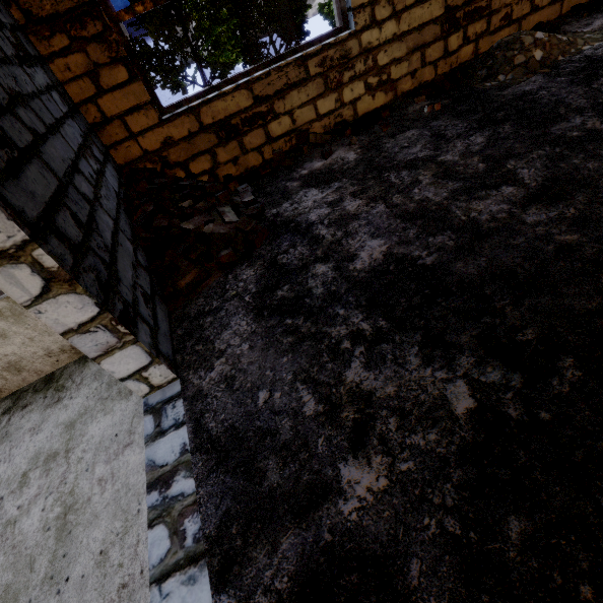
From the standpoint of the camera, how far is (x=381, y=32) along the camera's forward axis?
184 inches

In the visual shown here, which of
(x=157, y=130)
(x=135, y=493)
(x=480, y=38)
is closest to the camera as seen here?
(x=135, y=493)

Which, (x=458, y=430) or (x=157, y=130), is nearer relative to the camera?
(x=458, y=430)

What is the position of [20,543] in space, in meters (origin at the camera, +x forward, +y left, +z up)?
(1.93, 1.69, -1.46)

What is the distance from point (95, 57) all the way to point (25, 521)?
4495 millimetres

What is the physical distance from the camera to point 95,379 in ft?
9.07

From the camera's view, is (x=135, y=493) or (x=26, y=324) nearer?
(x=135, y=493)

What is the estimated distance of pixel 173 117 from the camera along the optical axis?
14.0 feet

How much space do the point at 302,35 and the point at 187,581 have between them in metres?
28.3

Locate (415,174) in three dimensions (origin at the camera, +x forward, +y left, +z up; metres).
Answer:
(3.49, -1.22, 1.36)

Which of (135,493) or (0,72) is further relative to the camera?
(0,72)

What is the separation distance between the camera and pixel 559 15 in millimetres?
5579

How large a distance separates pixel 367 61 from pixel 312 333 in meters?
4.57

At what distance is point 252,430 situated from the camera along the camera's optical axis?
6.49ft

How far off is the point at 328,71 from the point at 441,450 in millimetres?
5076

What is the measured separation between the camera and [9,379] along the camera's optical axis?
9.53ft

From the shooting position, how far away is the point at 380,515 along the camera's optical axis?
1.49 m

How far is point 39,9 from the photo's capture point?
3341 mm

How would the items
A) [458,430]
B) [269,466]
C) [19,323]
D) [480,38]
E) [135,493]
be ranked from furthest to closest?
1. [480,38]
2. [19,323]
3. [135,493]
4. [269,466]
5. [458,430]

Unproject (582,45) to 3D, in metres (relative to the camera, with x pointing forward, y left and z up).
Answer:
(4.46, -3.81, 3.47)

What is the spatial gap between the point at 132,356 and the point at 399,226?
94.5 inches

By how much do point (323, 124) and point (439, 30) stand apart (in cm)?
219

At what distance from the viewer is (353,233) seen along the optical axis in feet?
10.1
